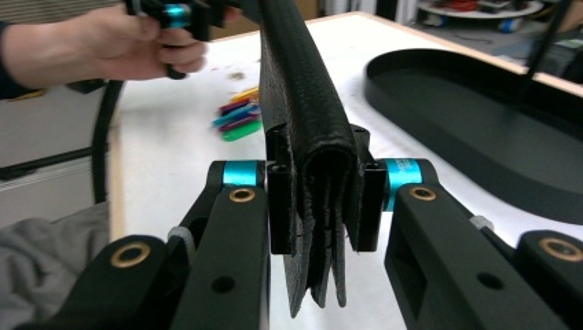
Check whether the spot at pixel (538,28) lies at a greater depth than the spot at pixel (303,220). Reply YES or NO.

YES.

How far away does the spot at pixel (101,25) sit from the point where this was shot? Give it in millimeters. No need to be exact. Tell me briefly.

Its depth is about 286mm.

Guess how far the spot at pixel (369,180) is from the lens. Give it in millimeters. No need to be exact. Tell me briefly.

83mm, roughly.

